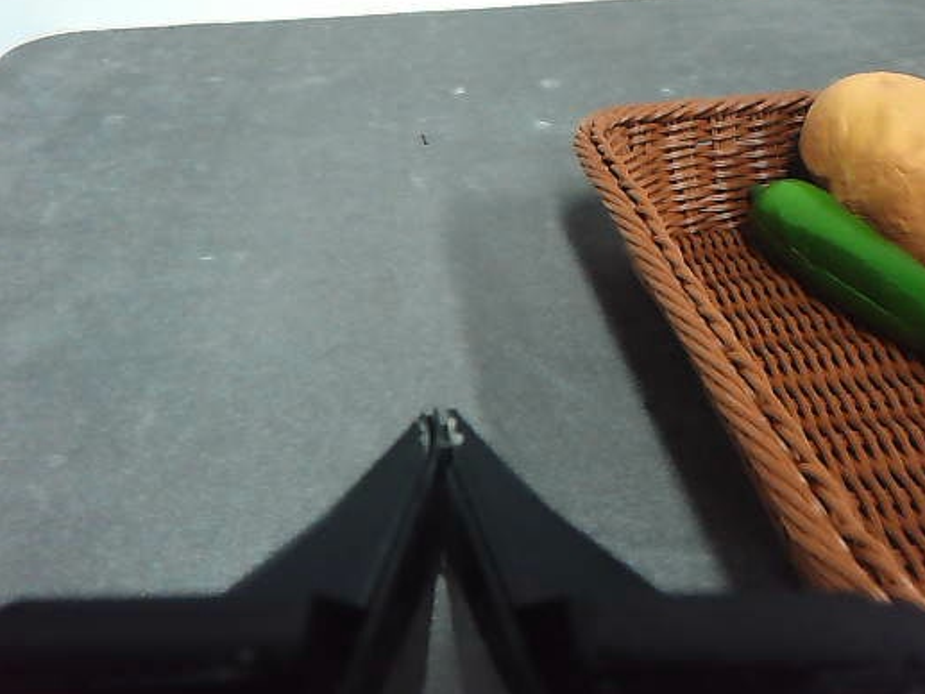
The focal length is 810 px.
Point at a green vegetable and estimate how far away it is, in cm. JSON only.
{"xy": [874, 276], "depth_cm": 30.5}
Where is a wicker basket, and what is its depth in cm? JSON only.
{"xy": [696, 290], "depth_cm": 25.2}
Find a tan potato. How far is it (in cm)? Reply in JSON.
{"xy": [908, 161], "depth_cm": 31.8}
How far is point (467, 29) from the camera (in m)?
0.694
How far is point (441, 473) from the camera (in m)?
0.110
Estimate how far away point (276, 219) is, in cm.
43.0
